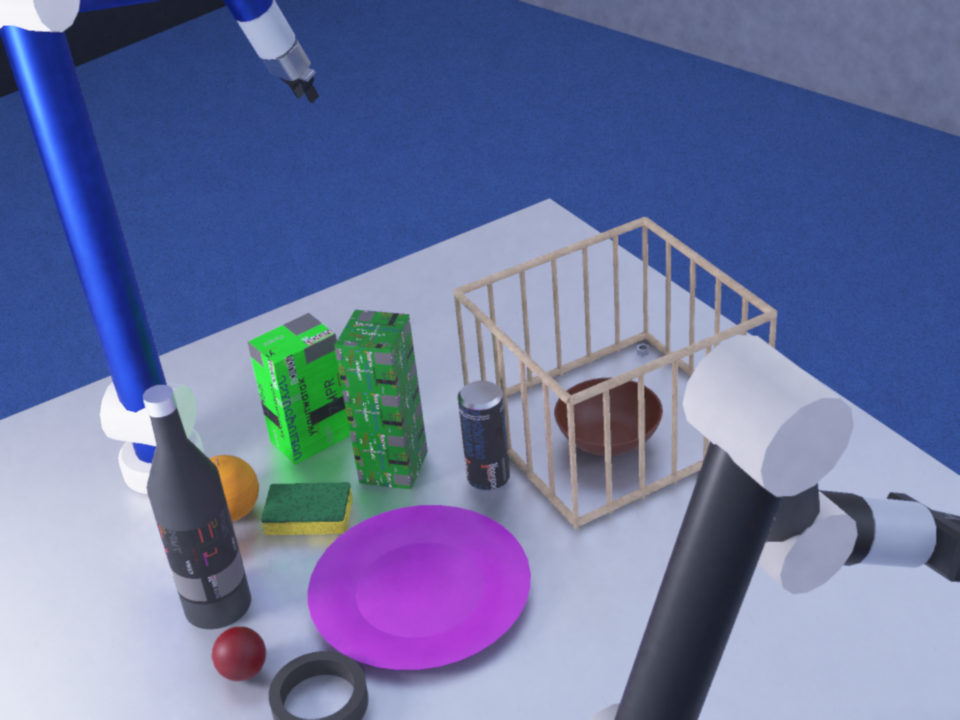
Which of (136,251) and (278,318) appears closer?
(278,318)

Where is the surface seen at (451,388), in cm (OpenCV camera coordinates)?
(-3.8, 3.8, 180.1)

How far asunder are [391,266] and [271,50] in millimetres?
375

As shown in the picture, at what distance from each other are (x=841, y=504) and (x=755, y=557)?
18.7cm

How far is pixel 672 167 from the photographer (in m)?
4.031

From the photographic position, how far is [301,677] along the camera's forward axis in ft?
4.650

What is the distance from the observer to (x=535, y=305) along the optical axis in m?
1.939

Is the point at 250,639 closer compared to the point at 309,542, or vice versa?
the point at 250,639

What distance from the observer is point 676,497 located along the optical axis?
1.599m

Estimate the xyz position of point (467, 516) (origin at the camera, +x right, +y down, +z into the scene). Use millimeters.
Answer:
(-15, 183, 1582)

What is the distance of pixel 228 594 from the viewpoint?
4.824ft

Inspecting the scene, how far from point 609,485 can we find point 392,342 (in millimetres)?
299

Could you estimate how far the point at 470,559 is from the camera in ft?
5.048

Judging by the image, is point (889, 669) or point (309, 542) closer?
point (889, 669)

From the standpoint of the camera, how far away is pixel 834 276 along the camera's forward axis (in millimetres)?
3509

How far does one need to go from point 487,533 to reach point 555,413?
19.4cm

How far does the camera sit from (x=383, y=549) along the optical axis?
1.560m
